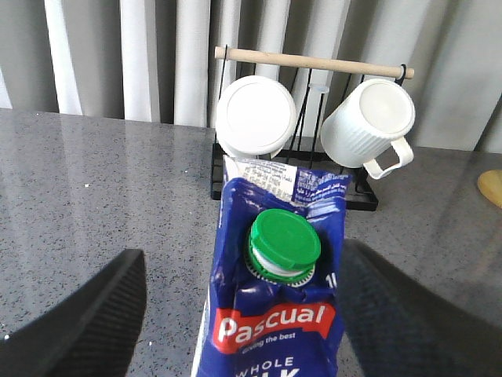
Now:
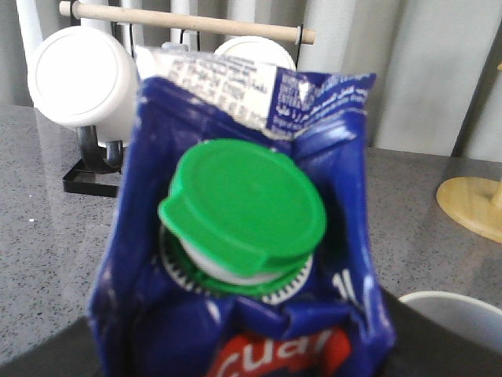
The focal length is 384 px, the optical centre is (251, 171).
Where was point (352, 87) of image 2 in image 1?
moved
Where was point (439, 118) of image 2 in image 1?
[469, 122]
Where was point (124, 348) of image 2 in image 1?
on the gripper
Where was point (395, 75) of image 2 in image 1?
[436, 88]
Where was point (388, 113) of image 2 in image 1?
[428, 118]
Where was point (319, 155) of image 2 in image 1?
moved
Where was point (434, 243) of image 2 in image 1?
[492, 223]
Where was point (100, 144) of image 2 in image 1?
hidden
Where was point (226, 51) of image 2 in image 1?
[364, 92]
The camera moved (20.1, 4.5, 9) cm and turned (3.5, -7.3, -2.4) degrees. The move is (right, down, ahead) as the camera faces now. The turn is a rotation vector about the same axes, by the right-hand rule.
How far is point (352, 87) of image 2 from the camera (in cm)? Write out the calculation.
Same point in image 1: it moved, so can't triangulate
Depth ≈ 8.1 cm
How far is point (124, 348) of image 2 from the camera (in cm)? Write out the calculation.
Same point in image 1: it moves with the camera, so can't triangulate
Depth ≈ 6.5 cm
